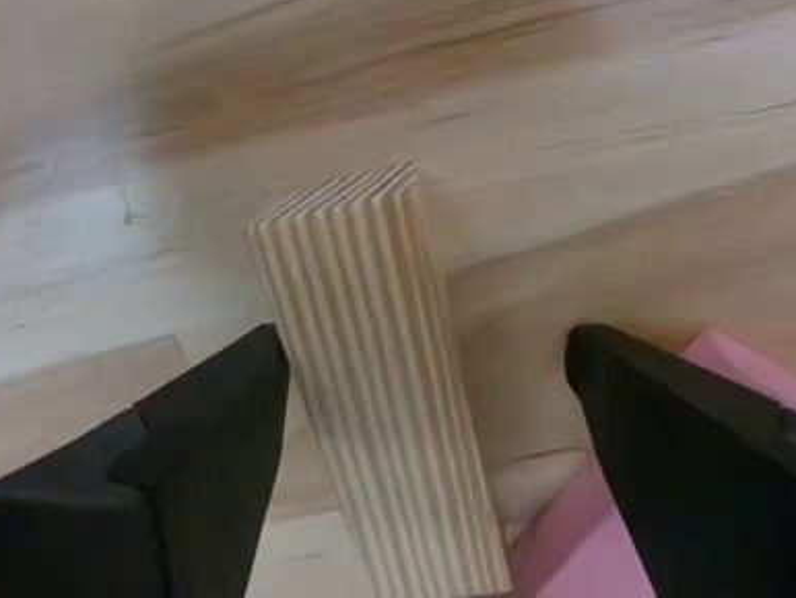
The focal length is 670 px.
**Question:** Where is the plain wooden bar @ (372,380) left-right relative to the gripper fingers, and how far in meters? Tell me briefly.
**Answer:** Just about 0.011 m left.

**Question:** Where is the pink block @ (594,551) left-right relative to the gripper fingers, and how far in meters? Tell me briefly.
**Answer:** Just about 0.024 m right.

**Question:** Need the vertical delta between the gripper's pointing axis and the pink block @ (594,551) in end-effector coordinates. I need it in meters. Tell me briefly.
**Answer:** Offset is 0.027 m down.

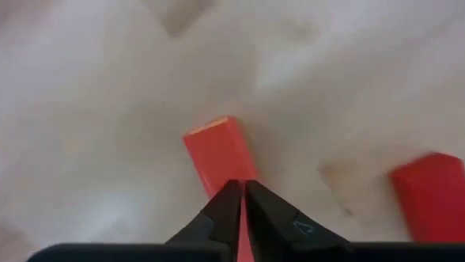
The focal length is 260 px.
**Question:** Where is the red-orange bar @ (219,154) left-right relative to the gripper fingers, and how far in meters? Tell me briefly.
**Answer:** Just about 0.010 m left.

**Question:** Need the vertical delta between the gripper's pointing axis and the red-orange bar @ (219,154) in end-effector coordinates. I need it in meters. Tell me briefly.
**Answer:** Offset is 0.012 m up.

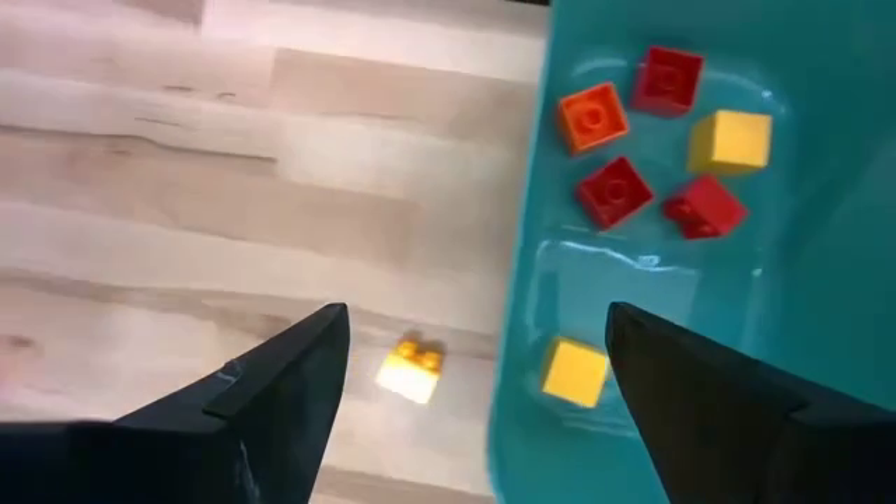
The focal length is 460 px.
**Question:** Where is the teal bin @ (826,252) left-right relative to the gripper fingers, and how far in meters? Tell me briefly.
**Answer:** Just about 0.197 m right.

